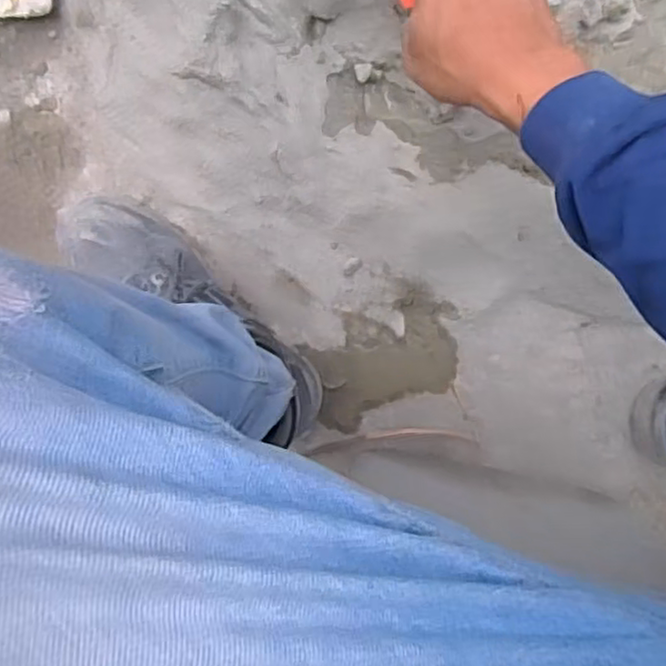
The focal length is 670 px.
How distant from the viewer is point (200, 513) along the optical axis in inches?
8.04

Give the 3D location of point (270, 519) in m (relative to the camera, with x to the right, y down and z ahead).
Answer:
(-0.020, 0.056, 0.216)

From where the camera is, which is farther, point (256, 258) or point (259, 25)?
point (256, 258)

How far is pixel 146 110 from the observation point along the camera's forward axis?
1.967ft

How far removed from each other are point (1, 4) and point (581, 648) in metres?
0.636

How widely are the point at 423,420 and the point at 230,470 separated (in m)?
0.465

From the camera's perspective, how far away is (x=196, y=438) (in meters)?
0.216

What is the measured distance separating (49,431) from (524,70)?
0.928 ft

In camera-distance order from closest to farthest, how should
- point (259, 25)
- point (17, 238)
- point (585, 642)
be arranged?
point (585, 642) → point (259, 25) → point (17, 238)

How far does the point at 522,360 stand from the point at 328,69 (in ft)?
1.087

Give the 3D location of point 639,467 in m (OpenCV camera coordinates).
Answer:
(0.300, 0.126, 0.684)

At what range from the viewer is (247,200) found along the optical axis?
0.617 metres

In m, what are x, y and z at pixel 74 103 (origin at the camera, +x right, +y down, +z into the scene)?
(-0.242, -0.217, 0.601)

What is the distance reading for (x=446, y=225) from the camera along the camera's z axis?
0.583m

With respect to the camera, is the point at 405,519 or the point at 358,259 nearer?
the point at 405,519

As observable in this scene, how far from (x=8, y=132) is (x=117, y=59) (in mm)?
124

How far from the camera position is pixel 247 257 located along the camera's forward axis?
0.635m

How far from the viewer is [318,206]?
609 mm

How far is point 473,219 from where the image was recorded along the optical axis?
22.85 inches

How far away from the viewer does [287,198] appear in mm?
608

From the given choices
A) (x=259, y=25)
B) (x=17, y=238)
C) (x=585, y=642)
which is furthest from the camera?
(x=17, y=238)

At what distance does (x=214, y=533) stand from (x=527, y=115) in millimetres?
249

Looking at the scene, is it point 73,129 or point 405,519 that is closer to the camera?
point 405,519
